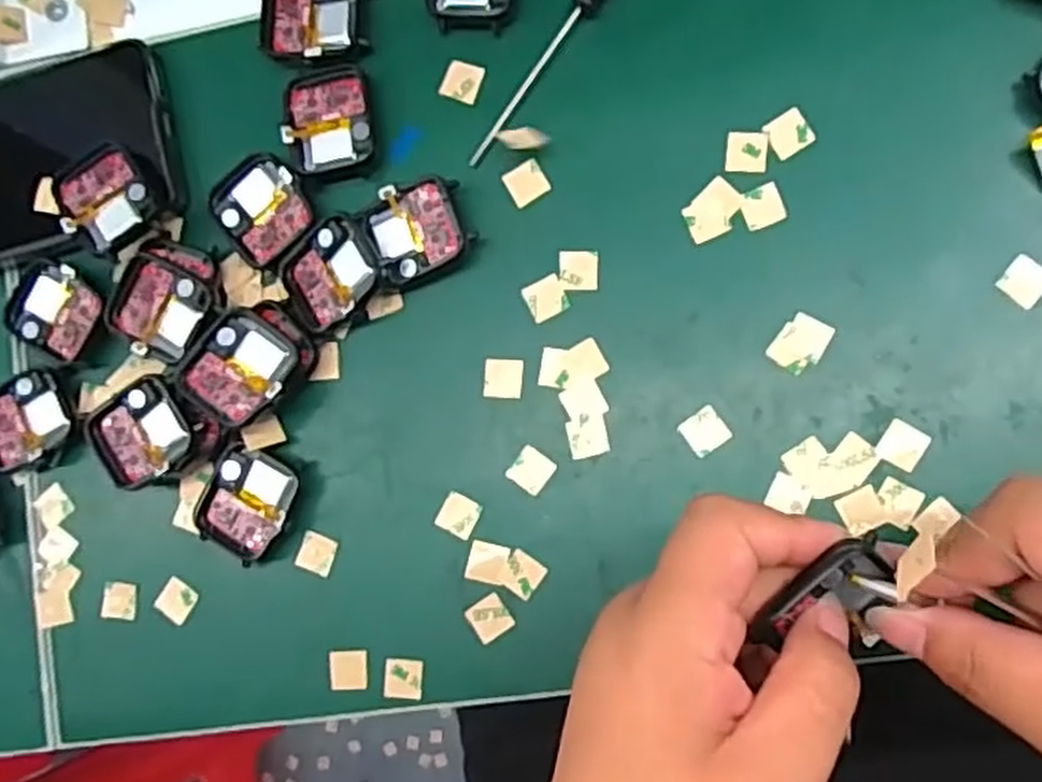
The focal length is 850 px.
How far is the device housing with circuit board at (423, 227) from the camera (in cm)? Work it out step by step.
Endpoints: (386, 186), (415, 287)
True span ≈ 4.2 cm
Span in the image = √((415 - 386)² + (287 - 186)²) = 105 px
Distance from the camera = focal length · true span / span in the image = 850 · 4.2 / 105 = 34.0 cm
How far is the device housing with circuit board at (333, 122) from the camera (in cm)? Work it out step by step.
Endpoints: (328, 69), (327, 178)
True span ≈ 4.5 cm
Span in the image = √((328 - 327)² + (178 - 69)²) = 109 px
Distance from the camera = focal length · true span / span in the image = 850 · 4.5 / 109 = 35.1 cm
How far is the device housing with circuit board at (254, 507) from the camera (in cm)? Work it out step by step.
Endpoints: (271, 454), (229, 552)
True span ≈ 4.4 cm
Span in the image = √((271 - 229)² + (552 - 454)²) = 107 px
Distance from the camera = focal length · true span / span in the image = 850 · 4.4 / 107 = 35.0 cm
